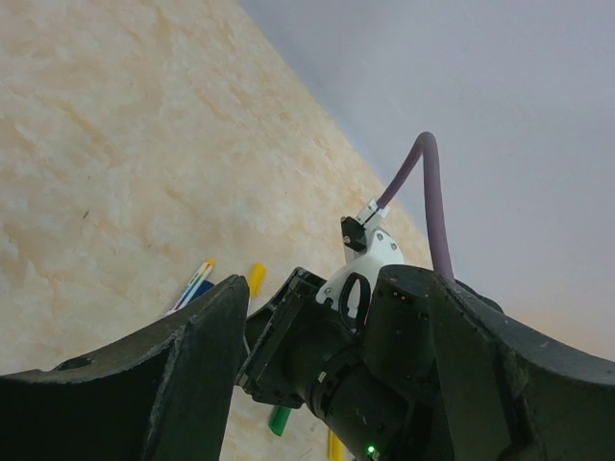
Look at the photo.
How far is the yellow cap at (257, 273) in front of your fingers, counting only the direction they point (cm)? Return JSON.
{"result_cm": 16.4}
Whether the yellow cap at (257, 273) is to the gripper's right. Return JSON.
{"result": false}
